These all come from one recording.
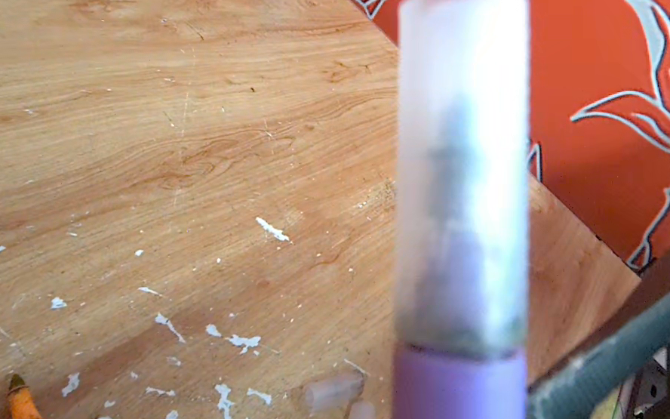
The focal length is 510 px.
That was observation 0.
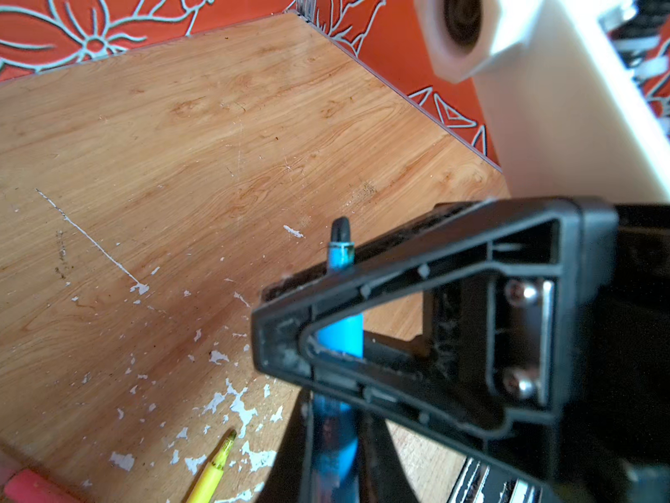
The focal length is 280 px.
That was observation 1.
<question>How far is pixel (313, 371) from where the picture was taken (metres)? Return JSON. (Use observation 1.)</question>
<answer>{"result_m": 0.078}</answer>
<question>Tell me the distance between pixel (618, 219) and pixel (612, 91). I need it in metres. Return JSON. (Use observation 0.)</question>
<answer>{"result_m": 0.172}</answer>
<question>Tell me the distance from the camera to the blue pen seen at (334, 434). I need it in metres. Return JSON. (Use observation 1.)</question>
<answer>{"result_m": 0.084}</answer>
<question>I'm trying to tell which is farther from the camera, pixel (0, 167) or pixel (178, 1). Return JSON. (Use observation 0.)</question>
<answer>{"result": "pixel (178, 1)"}</answer>
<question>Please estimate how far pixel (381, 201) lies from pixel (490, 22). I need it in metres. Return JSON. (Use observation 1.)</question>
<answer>{"result_m": 0.348}</answer>
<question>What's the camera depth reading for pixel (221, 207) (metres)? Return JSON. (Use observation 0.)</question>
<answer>{"result_m": 0.401}</answer>
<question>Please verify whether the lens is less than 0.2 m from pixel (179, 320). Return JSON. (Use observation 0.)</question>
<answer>{"result": false}</answer>
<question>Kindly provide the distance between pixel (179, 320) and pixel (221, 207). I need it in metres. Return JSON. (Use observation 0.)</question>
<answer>{"result_m": 0.092}</answer>
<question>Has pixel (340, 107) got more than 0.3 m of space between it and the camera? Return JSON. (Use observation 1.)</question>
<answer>{"result": true}</answer>
